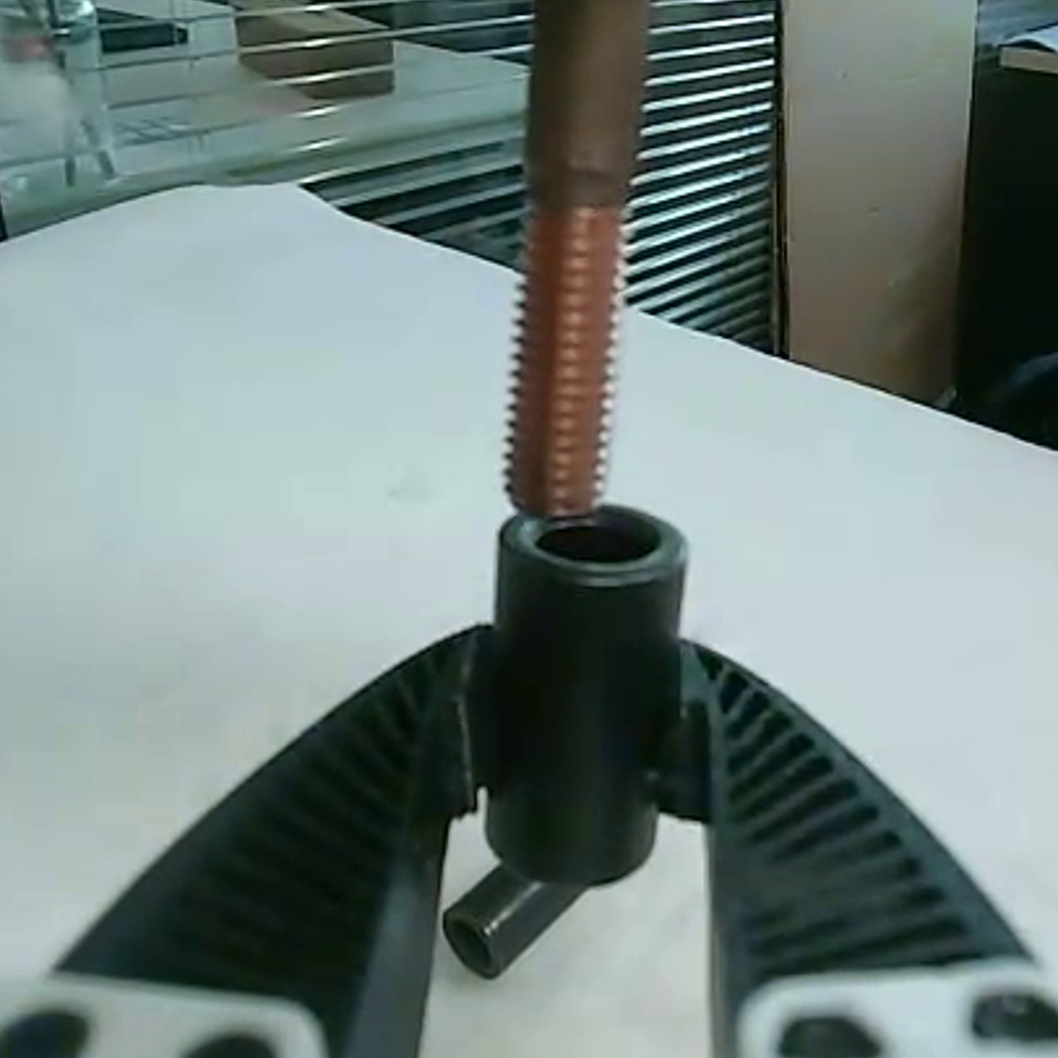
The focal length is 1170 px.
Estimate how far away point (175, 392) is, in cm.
53.3
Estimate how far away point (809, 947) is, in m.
0.088
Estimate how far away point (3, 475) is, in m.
0.463
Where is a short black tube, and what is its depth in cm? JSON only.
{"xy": [491, 918], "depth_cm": 27.0}
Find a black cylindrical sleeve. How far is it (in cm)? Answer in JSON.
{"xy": [585, 660], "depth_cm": 12.5}
